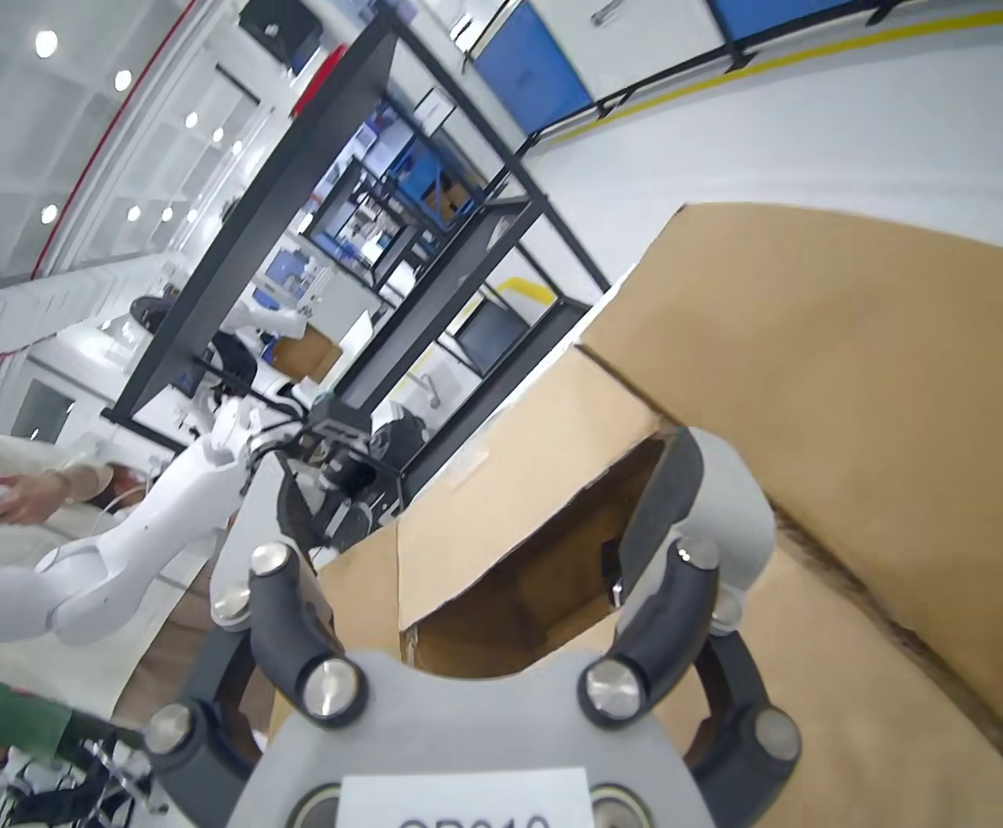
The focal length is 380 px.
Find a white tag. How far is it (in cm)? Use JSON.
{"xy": [520, 797], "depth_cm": 4.6}
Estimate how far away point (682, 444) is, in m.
0.093
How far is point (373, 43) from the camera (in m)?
0.477
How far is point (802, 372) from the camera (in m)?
0.159
